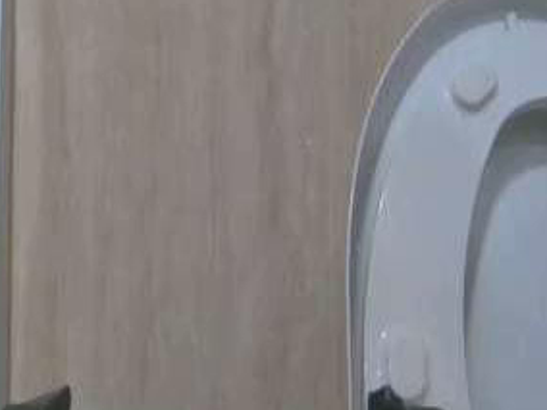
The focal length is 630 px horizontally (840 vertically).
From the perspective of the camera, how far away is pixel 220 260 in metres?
0.85

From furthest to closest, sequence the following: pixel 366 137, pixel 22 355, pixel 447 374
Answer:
pixel 22 355 → pixel 366 137 → pixel 447 374

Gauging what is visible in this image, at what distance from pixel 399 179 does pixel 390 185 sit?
11mm

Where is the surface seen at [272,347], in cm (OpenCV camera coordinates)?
(-0.5, 14.5, 85.3)

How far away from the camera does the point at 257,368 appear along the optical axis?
84.9 cm

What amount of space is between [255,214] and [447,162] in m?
0.34

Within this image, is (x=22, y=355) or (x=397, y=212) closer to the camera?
(x=397, y=212)

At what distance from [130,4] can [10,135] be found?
219mm

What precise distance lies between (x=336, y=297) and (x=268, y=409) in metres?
0.14

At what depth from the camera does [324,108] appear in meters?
0.88

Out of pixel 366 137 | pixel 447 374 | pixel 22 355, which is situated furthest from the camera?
pixel 22 355

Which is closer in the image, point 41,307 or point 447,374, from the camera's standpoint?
point 447,374

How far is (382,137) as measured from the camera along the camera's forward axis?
59.7 centimetres

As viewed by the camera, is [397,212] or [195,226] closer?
[397,212]

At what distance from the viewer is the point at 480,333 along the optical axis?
58.3 centimetres

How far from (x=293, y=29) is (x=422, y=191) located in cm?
37.6

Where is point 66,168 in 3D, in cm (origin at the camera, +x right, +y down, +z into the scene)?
(-29.0, -3.7, 84.6)

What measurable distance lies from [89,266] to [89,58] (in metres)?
0.22

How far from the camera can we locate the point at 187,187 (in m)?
0.86

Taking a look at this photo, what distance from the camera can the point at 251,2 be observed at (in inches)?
34.71

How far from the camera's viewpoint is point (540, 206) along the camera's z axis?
0.61 metres

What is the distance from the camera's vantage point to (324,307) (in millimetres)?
862

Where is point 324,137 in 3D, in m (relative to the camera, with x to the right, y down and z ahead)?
(0.065, -0.068, 0.876)
